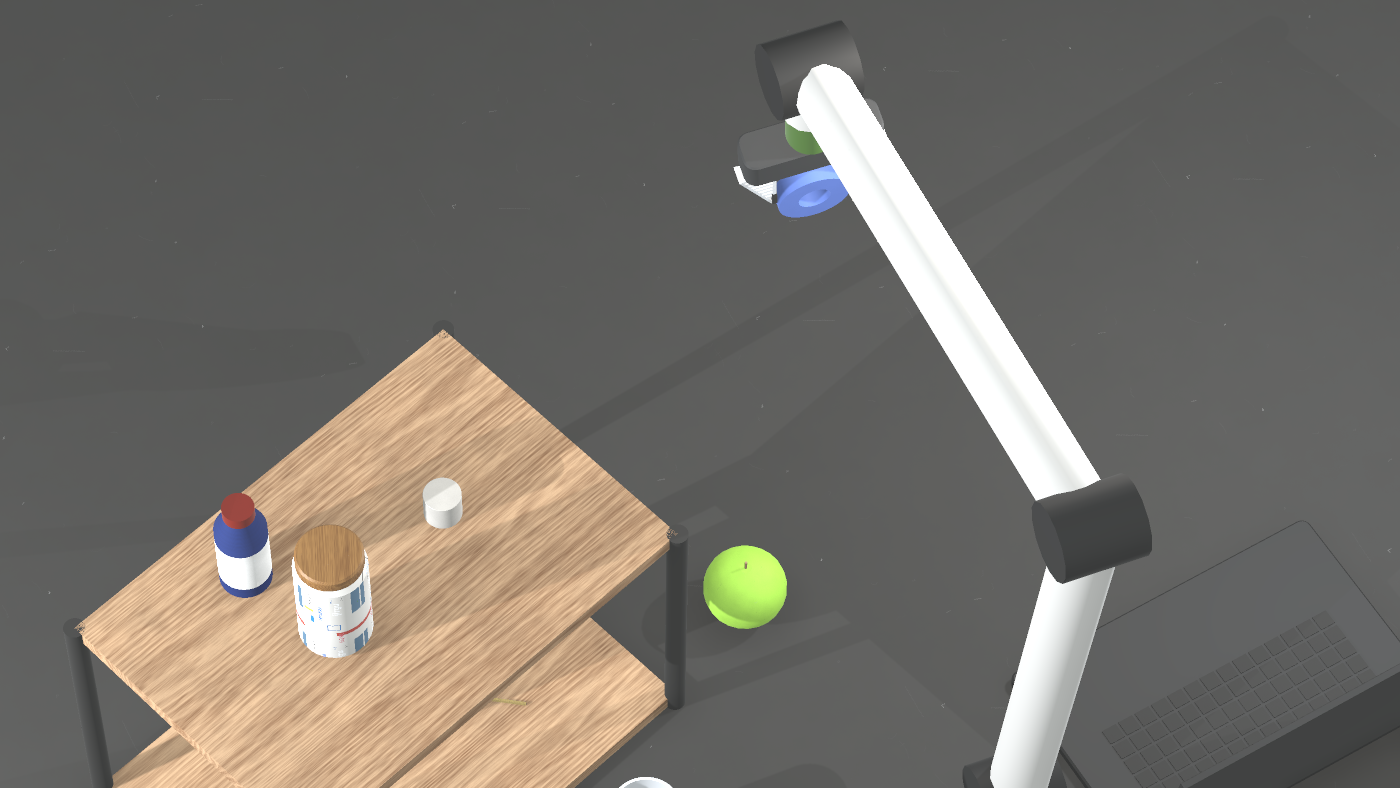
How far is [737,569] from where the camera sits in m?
5.057

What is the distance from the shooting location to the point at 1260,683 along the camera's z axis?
506.8cm

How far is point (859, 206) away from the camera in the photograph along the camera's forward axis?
4626 millimetres

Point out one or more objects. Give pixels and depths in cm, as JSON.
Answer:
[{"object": "bottle", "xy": [242, 547], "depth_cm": 468.1}]

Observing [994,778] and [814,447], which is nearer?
[994,778]

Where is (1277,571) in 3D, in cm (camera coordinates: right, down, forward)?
(56.9, 17.5, 513.6)

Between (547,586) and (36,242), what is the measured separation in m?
0.856

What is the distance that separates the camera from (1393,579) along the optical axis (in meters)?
5.147

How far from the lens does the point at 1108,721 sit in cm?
504.5

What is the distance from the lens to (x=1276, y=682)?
506.9cm

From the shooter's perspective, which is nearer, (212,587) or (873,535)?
(212,587)

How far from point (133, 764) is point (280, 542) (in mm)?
347

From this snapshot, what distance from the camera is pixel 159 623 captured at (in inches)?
186.54

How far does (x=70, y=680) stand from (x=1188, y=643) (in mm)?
1089

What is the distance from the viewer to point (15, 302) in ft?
17.389

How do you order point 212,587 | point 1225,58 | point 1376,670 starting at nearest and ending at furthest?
1. point 212,587
2. point 1376,670
3. point 1225,58

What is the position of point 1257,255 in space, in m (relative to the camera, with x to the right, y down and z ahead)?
(0.572, -0.142, 5.349)

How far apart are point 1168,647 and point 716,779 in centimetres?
46.3
